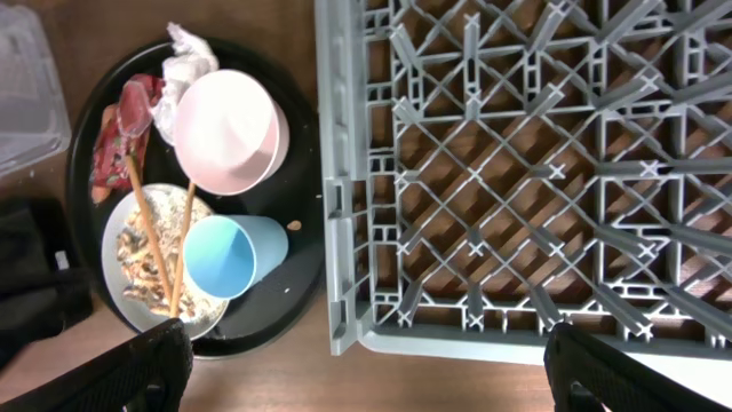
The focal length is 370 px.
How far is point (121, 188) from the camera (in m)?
0.453
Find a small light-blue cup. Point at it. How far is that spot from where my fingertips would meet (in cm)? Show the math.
Where the fingertips would meet: pixel (361, 340), depth: about 9.5 cm
Small light-blue cup: pixel (235, 245), depth: about 37.4 cm
Ahead = object depth - fingertip depth = 37.4 - 9.5 = 27.9 cm
Right of the fingertips: about -12.9 cm
Down from the fingertips: about 0.6 cm
Distance = sqrt(ahead^2 + right^2 + down^2) = sqrt(27.9^2 + (-12.9)^2 + 0.6^2) = 30.7 cm
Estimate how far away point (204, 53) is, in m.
0.395
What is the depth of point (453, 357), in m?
0.357
